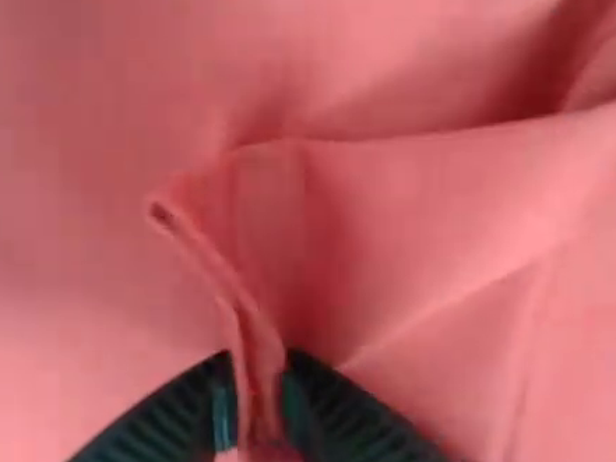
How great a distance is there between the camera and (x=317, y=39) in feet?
0.361

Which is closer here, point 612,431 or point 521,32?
point 521,32

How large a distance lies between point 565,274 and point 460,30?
0.049m

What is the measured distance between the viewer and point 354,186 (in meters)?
0.116

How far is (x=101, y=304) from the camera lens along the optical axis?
12.1 cm

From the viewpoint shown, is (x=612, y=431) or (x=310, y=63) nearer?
(x=310, y=63)

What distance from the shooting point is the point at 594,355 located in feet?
0.423

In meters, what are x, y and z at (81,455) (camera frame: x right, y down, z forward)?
(-0.034, 0.034, 0.092)

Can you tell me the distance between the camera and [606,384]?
131 mm

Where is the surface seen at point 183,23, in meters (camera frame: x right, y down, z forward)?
(-0.021, -0.035, 0.108)

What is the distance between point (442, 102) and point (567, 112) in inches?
0.84

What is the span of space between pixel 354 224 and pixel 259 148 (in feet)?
0.073

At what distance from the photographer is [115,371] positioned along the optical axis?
0.125 meters

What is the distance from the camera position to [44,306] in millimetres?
120

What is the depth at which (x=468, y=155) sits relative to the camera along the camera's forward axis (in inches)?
4.45

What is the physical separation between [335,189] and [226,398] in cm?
4.3
